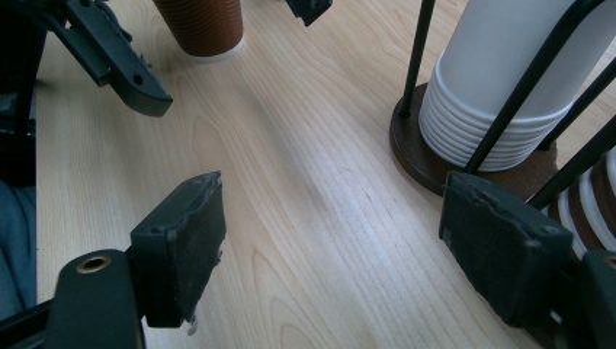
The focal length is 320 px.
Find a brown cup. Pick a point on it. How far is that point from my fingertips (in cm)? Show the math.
Where the fingertips would meet: pixel (332, 192), depth ≈ 11.2 cm
Brown cup: pixel (204, 21), depth ≈ 26.3 cm
Ahead = object depth - fingertip depth = 26.3 - 11.2 = 15.1 cm
Right of the fingertips ≈ -9.5 cm
Down from the fingertips ≈ -13.5 cm
Total distance = sqrt(ahead^2 + right^2 + down^2) = sqrt(15.1^2 + (-9.5)^2 + (-13.5)^2) = 22.4 cm
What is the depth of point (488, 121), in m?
0.165
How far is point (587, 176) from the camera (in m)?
0.119
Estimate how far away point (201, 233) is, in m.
0.077
